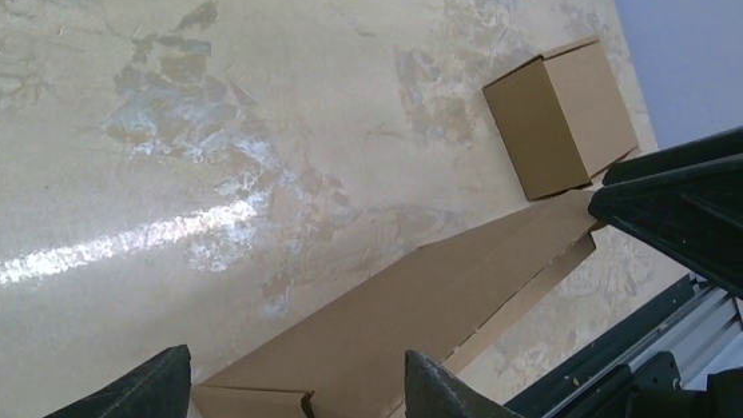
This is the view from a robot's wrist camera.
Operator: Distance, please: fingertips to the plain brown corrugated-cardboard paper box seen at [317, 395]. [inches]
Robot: about 1.7 inches
